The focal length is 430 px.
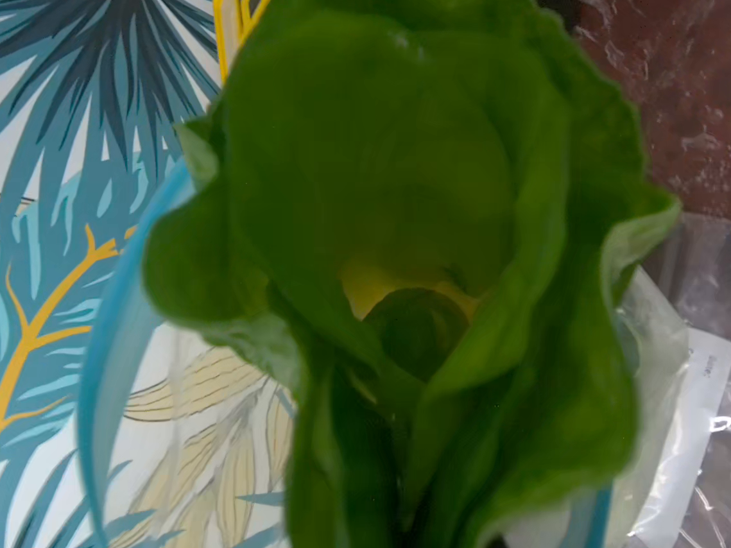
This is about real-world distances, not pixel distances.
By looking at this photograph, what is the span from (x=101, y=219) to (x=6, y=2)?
21.2 cm

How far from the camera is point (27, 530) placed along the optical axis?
522 mm

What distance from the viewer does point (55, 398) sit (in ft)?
1.680

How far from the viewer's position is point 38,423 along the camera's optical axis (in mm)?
509

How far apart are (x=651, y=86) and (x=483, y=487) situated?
0.268m

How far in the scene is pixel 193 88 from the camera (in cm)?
52.3

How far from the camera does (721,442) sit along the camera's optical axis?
24.7cm

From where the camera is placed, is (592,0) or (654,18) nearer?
(654,18)

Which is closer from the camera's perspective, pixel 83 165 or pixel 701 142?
pixel 701 142

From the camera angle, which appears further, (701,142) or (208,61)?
(208,61)

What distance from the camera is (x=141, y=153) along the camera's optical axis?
0.510 metres

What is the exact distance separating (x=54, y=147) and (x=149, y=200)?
0.321 ft

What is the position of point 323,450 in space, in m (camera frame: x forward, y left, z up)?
(0.075, 0.006, -0.027)

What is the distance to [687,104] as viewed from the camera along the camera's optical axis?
0.229m

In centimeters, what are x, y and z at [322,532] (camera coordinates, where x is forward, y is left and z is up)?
(7.6, 0.7, -3.9)

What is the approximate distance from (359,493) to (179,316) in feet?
0.144

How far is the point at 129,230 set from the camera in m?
0.517

